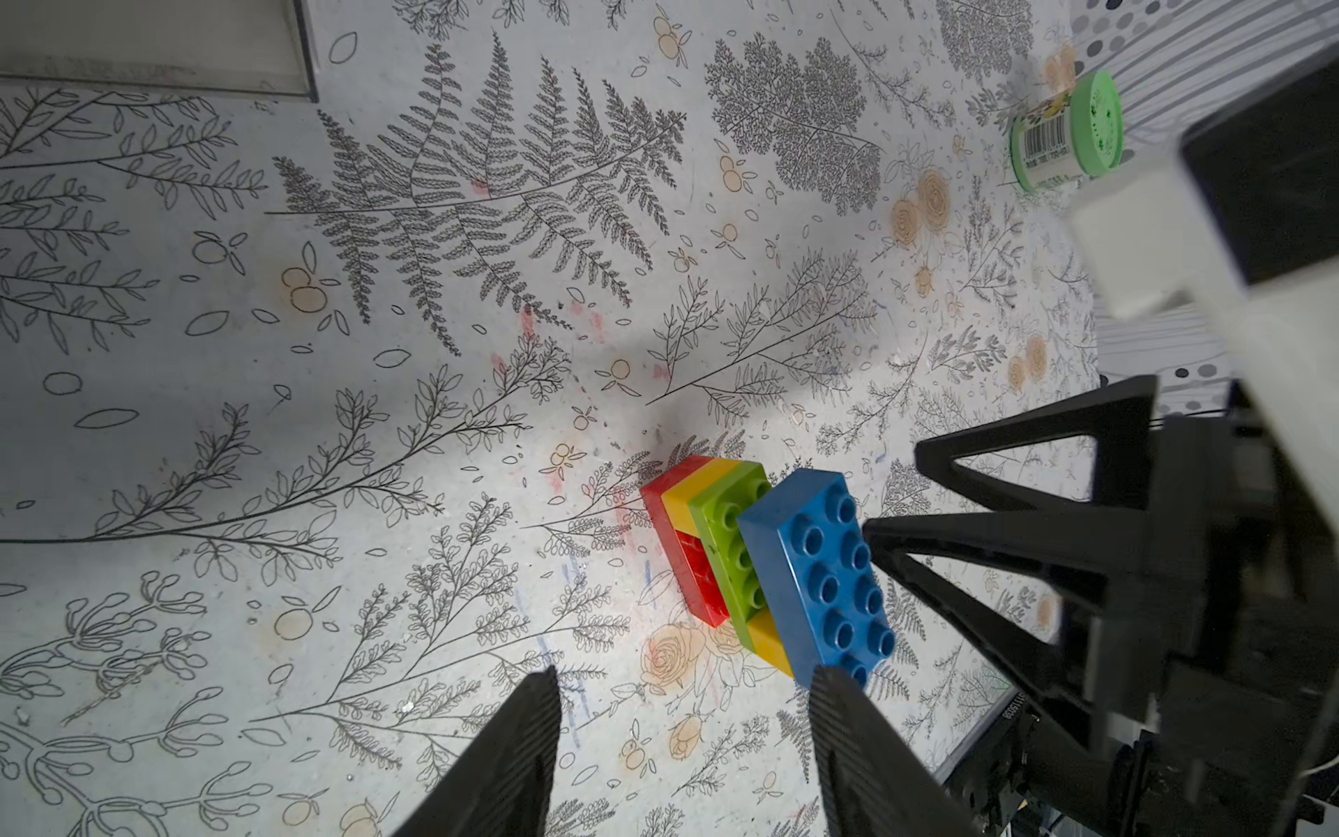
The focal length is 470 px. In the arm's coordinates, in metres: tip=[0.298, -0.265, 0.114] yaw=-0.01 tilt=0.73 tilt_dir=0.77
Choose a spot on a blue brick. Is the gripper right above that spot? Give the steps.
Blue brick: pixel (802, 527)
Where the gripper would land: (533, 565)
Error right in the image ≈ 0.053 m
Error up in the image ≈ 0.023 m
Image right, in the arm's axes = (cos(yaw), sin(yaw)) = (cos(-0.01), sin(-0.01)) = (1.000, -0.010)
Image up, in the arm's axes = (-sin(yaw), cos(yaw)) = (0.010, 1.000)
Move = error right · image right + error up · image up = 0.053 · (1.000, -0.010) + 0.023 · (0.010, 1.000) = (0.053, 0.022) m
Goal = tip + move = (0.298, -0.265) + (0.053, 0.022) = (0.351, -0.243) m
Length of the move = √(0.053² + 0.022²) = 0.057 m
Lined up (within 0.02 m)? 0.057 ≥ 0.02, so no
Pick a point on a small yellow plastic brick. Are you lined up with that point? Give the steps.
Small yellow plastic brick: pixel (694, 483)
Where the gripper would land: (533, 565)
Error right in the image ≈ 0.054 m
Error up in the image ≈ 0.030 m
Image right, in the arm's axes = (cos(yaw), sin(yaw)) = (cos(-0.01), sin(-0.01)) = (1.000, -0.010)
Image up, in the arm's axes = (-sin(yaw), cos(yaw)) = (0.010, 1.000)
Move = error right · image right + error up · image up = 0.054 · (1.000, -0.010) + 0.030 · (0.010, 1.000) = (0.054, 0.029) m
Goal = tip + move = (0.298, -0.265) + (0.054, 0.029) = (0.352, -0.236) m
Length of the move = √(0.054² + 0.029²) = 0.061 m
Lined up (within 0.02 m)? 0.061 ≥ 0.02, so no
